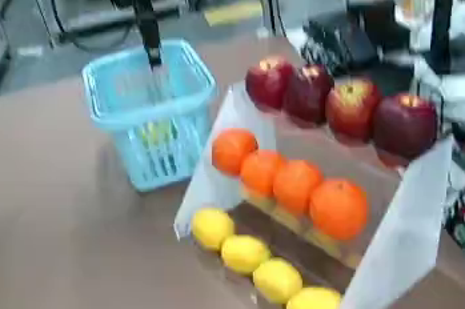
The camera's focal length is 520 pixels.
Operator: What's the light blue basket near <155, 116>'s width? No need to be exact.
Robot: Roughly 8 inches.
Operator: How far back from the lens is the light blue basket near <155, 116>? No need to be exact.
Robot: Roughly 35 inches.
